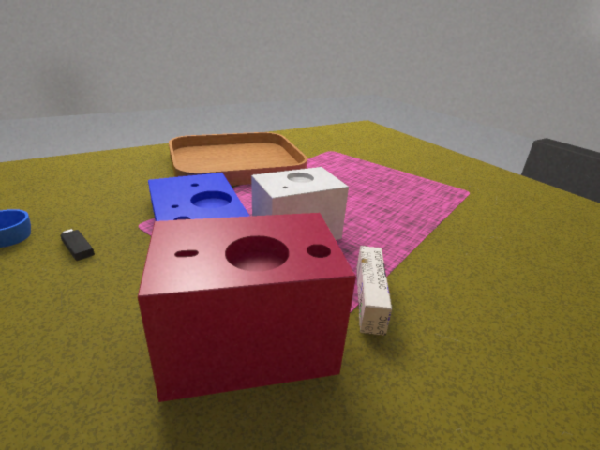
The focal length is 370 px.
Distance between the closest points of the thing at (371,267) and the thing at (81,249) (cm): 20.6 cm
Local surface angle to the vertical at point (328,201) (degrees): 0°
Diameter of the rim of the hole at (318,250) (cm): 1.3 cm
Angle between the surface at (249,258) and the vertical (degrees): 89°
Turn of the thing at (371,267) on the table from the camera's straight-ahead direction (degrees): 4°
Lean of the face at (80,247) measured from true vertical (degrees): 88°
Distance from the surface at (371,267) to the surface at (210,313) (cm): 13.0 cm
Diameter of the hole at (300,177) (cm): 2.4 cm
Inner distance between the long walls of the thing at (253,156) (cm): 13.5 cm
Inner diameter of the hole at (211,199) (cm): 3.8 cm
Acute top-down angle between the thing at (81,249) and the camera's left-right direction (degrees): 47°
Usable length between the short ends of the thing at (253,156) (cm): 15.3 cm
